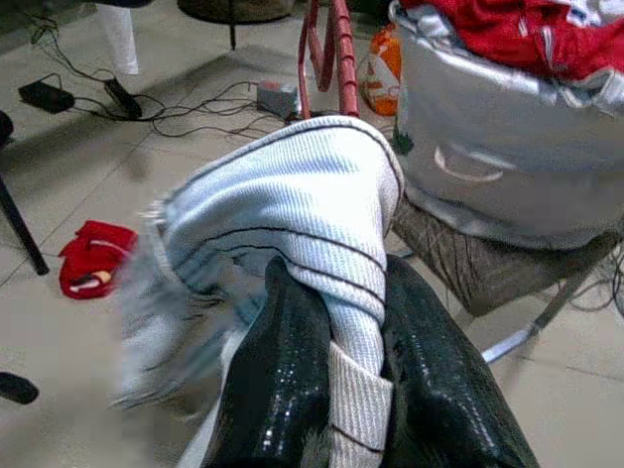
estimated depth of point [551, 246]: 25.1 inches
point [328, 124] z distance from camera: 3.6 inches
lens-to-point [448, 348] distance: 2.5 inches
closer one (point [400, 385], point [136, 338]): point [400, 385]
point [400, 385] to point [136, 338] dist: 5.9 inches
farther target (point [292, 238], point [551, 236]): point [551, 236]
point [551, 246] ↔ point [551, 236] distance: 0.9 inches
